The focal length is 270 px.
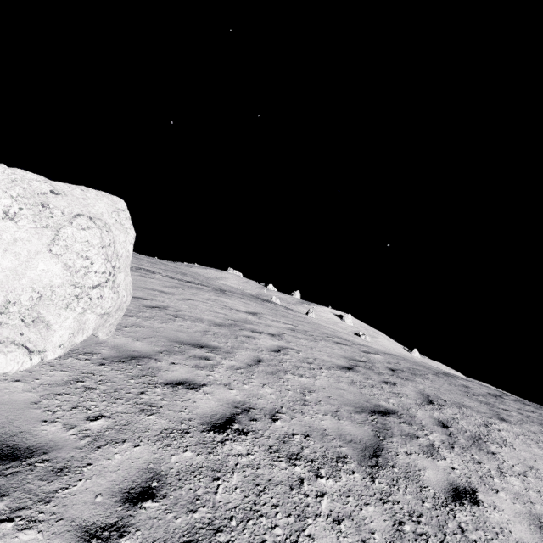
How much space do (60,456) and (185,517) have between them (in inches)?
48.9

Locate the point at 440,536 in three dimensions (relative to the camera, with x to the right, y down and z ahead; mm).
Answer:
(1749, 2739, 2805)

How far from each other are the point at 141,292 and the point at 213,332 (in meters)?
4.13

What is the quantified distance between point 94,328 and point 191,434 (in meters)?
2.64

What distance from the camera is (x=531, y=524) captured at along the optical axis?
3389 millimetres

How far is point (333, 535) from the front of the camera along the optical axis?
246 centimetres

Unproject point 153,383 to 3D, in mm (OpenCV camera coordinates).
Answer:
(-1786, 1684, 4098)

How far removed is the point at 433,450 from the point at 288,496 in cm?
316

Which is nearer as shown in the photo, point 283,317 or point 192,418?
point 192,418

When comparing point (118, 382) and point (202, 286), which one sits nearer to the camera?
point (118, 382)

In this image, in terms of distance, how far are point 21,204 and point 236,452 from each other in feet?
10.6

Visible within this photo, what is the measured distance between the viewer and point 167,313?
8.31 metres

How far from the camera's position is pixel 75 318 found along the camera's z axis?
3.45 feet

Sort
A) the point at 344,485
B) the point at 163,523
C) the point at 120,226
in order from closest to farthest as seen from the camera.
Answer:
the point at 120,226 < the point at 163,523 < the point at 344,485

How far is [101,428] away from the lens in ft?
9.51

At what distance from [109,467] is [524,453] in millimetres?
7383

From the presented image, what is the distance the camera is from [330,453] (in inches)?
145

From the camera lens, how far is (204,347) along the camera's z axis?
626 cm

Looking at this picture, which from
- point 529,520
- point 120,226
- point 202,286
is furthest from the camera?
point 202,286

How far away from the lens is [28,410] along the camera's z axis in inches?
112

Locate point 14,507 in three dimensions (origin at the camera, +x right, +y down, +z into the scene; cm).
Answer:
(-181, 167, 192)

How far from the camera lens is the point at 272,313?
48.8ft

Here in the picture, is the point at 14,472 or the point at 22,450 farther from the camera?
the point at 22,450
